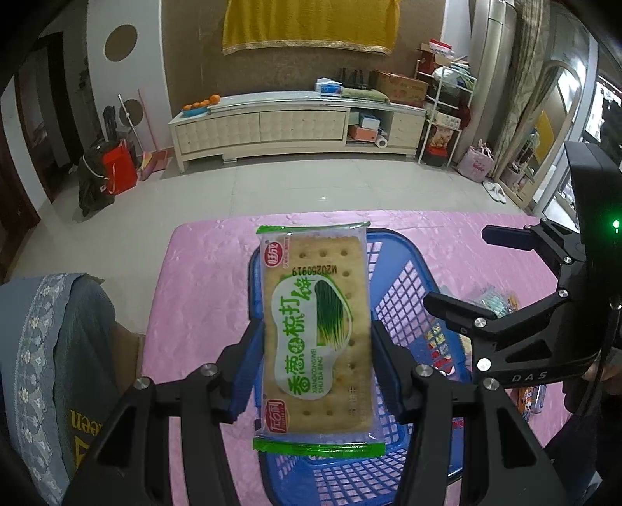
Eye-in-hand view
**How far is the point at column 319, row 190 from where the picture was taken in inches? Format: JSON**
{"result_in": 45.1}

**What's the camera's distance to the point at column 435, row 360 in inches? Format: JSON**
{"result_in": 7.0}

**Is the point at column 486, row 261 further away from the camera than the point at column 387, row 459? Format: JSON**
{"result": true}

